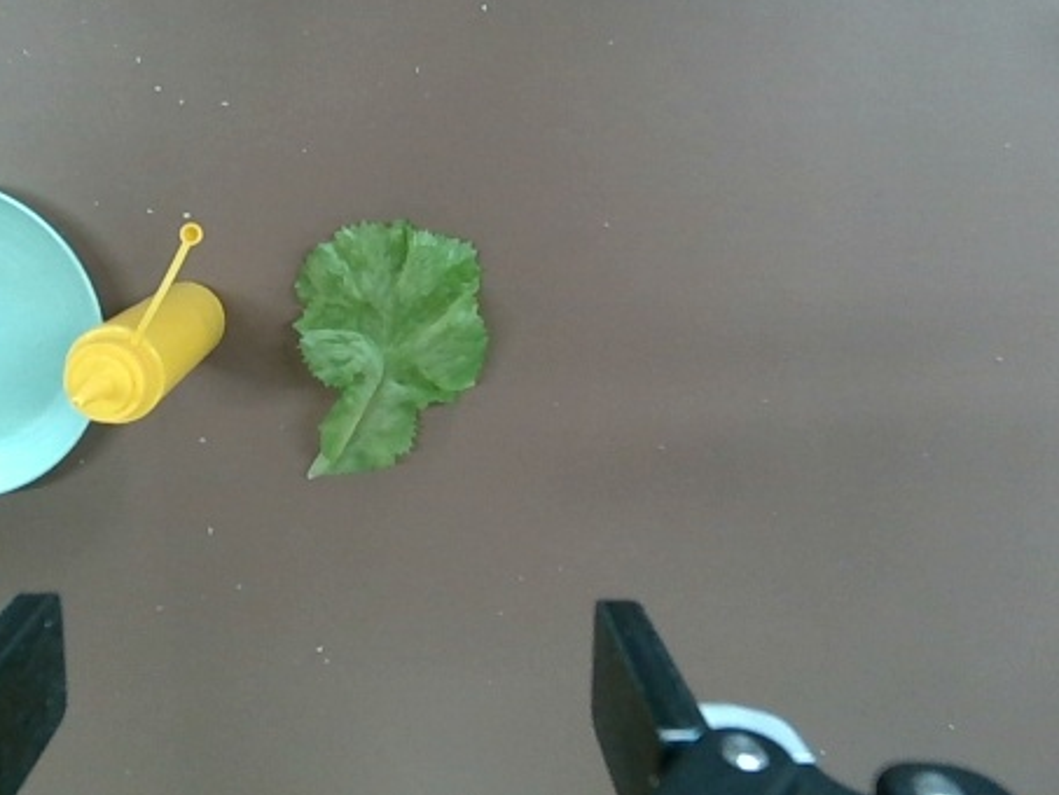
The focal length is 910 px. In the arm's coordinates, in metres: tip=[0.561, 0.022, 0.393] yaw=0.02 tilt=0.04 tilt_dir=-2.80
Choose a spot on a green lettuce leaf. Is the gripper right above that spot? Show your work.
Green lettuce leaf: pixel (391, 335)
Spot straight below the gripper: (395, 309)
Error right in the image ≈ -0.002 m
Error up in the image ≈ -0.016 m
Image right, in the arm's axes = (cos(yaw), sin(yaw)) = (cos(0.02), sin(0.02)) = (1.000, 0.020)
Image up, in the arm's axes = (-sin(yaw), cos(yaw)) = (-0.020, 1.000)
Move = error right × image right + error up × image up = -0.002 × (1.000, 0.020) + (-0.016) × (-0.020, 1.000) = (-0.002, -0.016) m
New position = tip + move = (0.561, 0.022) + (-0.002, -0.016) = (0.559, 0.006) m
Distance to move = √((-0.002)² + (-0.016)²) = 0.016 m
Lined up (within 0.02 m)? 0.016 < 0.02, so yes
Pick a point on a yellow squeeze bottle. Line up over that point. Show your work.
Yellow squeeze bottle: pixel (146, 354)
Spot straight below the gripper: (395, 309)
Error right in the image ≈ -0.112 m
Error up in the image ≈ -0.001 m
Image right, in the arm's axes = (cos(yaw), sin(yaw)) = (cos(0.02), sin(0.02)) = (1.000, 0.020)
Image up, in the arm's axes = (-sin(yaw), cos(yaw)) = (-0.020, 1.000)
Move = error right × image right + error up × image up = -0.112 × (1.000, 0.020) + (-0.001) × (-0.020, 1.000) = (-0.112, -0.003) m
New position = tip + move = (0.561, 0.022) + (-0.112, -0.003) = (0.449, 0.019) m
Distance to move = √((-0.112)² + (-0.003)²) = 0.112 m
Lined up to begin with (within 0.02 m)? 0.112 ≥ 0.02, so no
